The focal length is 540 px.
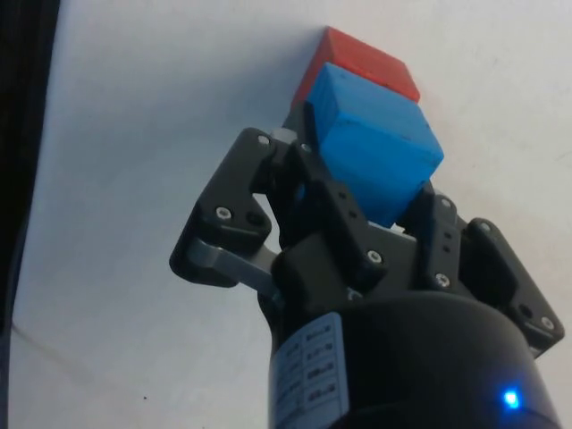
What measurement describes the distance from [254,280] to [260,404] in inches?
14.60

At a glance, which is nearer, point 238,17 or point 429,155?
point 429,155

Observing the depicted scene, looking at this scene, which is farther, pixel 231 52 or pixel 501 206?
pixel 501 206

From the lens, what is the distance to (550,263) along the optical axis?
0.396 meters

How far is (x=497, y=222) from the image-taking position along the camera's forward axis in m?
0.374

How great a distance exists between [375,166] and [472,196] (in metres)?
0.180

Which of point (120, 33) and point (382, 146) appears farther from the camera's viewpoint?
point (120, 33)

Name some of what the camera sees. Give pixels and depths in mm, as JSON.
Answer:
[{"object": "red cube", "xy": [365, 63], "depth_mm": 272}, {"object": "blue cube", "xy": [376, 147], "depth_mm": 200}]

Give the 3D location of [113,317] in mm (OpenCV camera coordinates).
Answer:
(-136, 73, 427)

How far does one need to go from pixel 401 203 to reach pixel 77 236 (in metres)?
0.254

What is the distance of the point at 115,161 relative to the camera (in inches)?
13.57

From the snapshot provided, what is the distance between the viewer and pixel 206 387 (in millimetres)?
479

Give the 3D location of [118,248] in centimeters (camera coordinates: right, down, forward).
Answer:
(-12.0, 1.8, 38.7)

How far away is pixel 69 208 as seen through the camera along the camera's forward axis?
0.366 m

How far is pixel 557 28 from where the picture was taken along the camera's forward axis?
0.978ft

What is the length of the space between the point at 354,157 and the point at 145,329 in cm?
29.2

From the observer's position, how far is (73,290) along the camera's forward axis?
0.410m

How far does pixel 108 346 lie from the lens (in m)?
0.446
